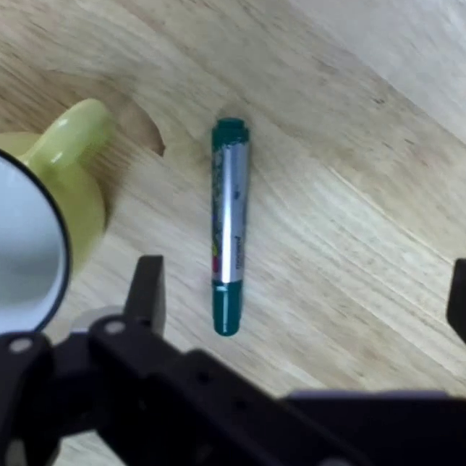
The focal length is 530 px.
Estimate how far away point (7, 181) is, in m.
0.29
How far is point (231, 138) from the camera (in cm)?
26.7
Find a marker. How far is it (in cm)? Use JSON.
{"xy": [231, 133], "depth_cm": 26.7}
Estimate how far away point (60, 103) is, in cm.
28.5
